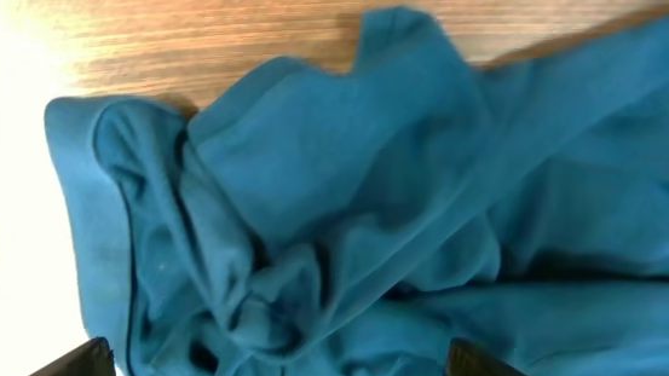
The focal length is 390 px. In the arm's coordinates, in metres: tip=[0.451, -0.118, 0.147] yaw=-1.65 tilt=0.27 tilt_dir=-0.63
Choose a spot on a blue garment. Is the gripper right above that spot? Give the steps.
Blue garment: pixel (398, 206)
Going straight down, the gripper lands at: (254, 249)
Gap right in the image ≈ 0.075 m
Gap up in the image ≈ 0.016 m
Image right, in the arm's axes = (cos(yaw), sin(yaw)) = (cos(-1.65), sin(-1.65)) = (-0.079, -0.997)
Image up, in the arm's axes = (-sin(yaw), cos(yaw)) = (0.997, -0.079)
Move = gap right * image right + gap up * image up = 0.075 * (-0.079, -0.997) + 0.016 * (0.997, -0.079) = (0.010, -0.076) m
Target = tip + move = (0.451, -0.118) + (0.010, -0.076) = (0.461, -0.194) m
Length of the move = sqrt(0.010^2 + (-0.076)^2) = 0.077 m
Lined up (within 0.02 m)? 0.077 >= 0.02, so no
